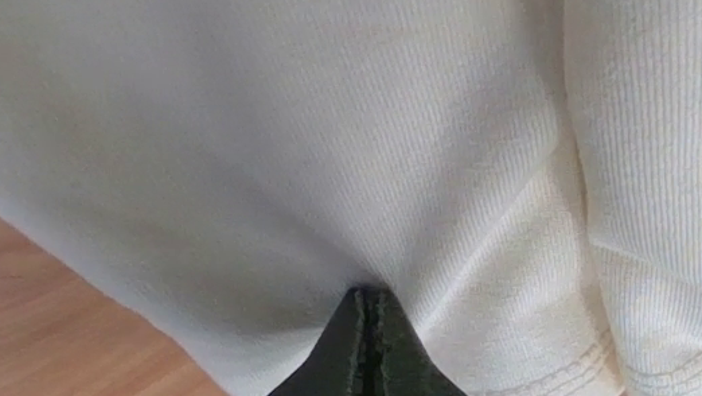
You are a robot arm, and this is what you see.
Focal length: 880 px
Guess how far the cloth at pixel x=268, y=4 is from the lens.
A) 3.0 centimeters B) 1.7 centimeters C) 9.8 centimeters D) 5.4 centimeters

C

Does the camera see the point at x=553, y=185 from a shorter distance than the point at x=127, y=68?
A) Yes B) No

B

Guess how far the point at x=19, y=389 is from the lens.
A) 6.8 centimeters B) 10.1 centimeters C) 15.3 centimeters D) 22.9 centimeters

C

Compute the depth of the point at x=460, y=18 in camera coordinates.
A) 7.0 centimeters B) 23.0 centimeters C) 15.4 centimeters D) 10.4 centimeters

D

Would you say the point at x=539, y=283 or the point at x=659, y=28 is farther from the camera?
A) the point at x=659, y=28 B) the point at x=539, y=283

B

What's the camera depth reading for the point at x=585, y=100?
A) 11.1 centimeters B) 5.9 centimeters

A

